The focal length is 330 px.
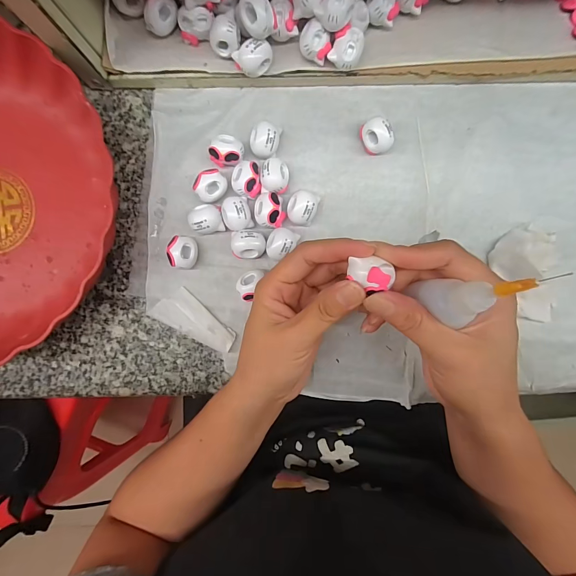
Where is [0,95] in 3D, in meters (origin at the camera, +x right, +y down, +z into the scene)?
(-0.230, -0.154, 0.261)

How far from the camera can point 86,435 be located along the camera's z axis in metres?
0.600

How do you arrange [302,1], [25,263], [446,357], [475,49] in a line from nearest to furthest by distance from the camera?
[446,357] < [302,1] < [475,49] < [25,263]

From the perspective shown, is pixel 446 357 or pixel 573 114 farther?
pixel 573 114

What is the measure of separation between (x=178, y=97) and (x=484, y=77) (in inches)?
9.14

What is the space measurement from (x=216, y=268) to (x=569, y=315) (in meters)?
0.275

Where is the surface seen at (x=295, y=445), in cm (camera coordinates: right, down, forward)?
(0.6, 13.8, 28.6)

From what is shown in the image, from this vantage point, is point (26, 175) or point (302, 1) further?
point (26, 175)

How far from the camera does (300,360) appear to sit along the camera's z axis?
0.192 m

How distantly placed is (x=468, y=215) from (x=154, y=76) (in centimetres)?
26.1

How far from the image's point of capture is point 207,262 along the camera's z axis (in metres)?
0.259

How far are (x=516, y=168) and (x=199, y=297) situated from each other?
26.5 cm

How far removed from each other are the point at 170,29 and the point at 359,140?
6.26 inches

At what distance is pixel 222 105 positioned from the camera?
10.11 inches

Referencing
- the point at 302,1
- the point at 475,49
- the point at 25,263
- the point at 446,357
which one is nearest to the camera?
the point at 446,357

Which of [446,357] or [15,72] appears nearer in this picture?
[446,357]

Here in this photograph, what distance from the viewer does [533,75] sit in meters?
0.241

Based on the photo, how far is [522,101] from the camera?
0.817 feet

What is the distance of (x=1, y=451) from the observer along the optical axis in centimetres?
51.3

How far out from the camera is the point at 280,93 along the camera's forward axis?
0.252 meters

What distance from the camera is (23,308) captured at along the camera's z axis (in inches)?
10.36

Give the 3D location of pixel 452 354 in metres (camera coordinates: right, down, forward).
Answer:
(0.084, 0.034, 0.166)
